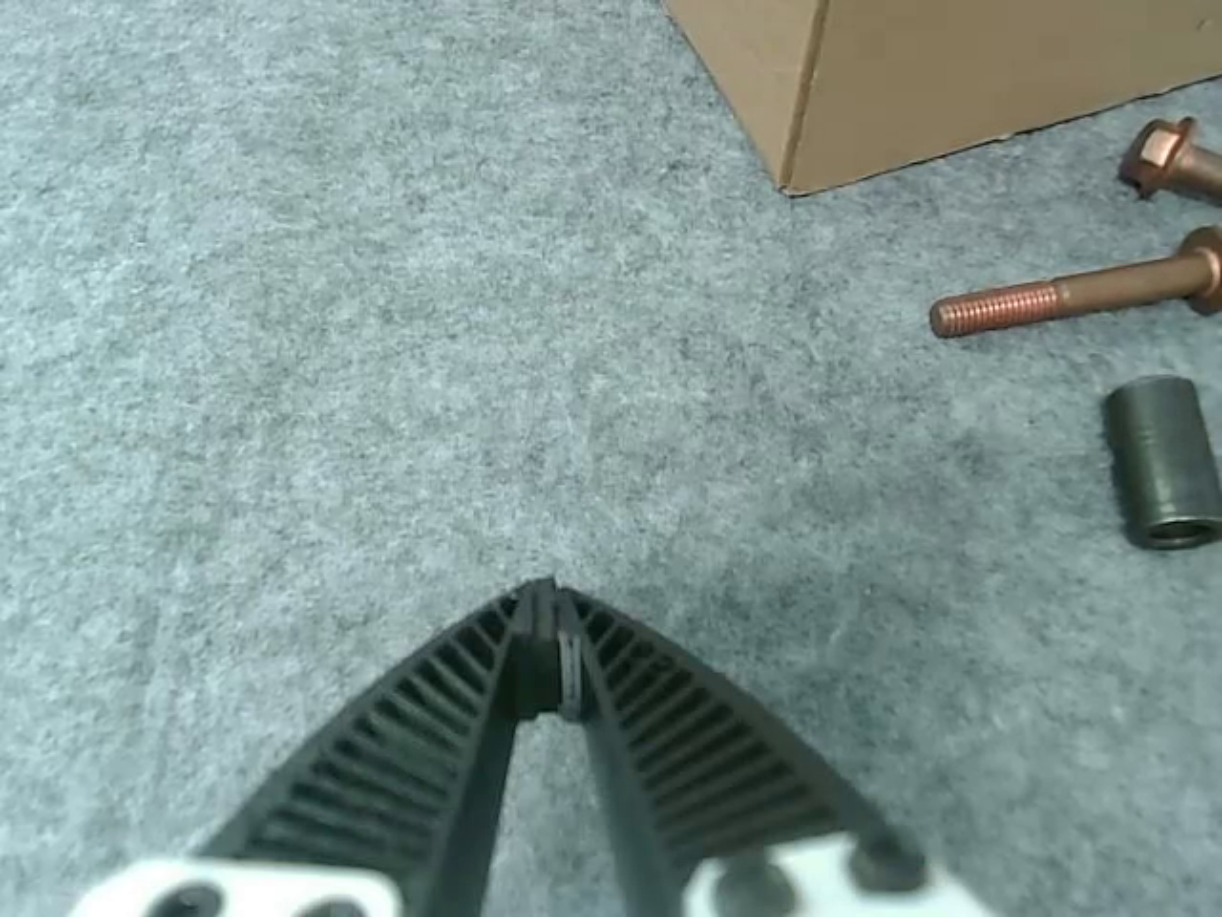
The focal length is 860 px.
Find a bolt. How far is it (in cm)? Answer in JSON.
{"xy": [1070, 295], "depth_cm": 20.6}
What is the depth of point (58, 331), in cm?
21.5
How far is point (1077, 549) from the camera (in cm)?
18.6
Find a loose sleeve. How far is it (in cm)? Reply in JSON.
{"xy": [1165, 459], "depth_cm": 18.0}
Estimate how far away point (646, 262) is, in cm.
22.4
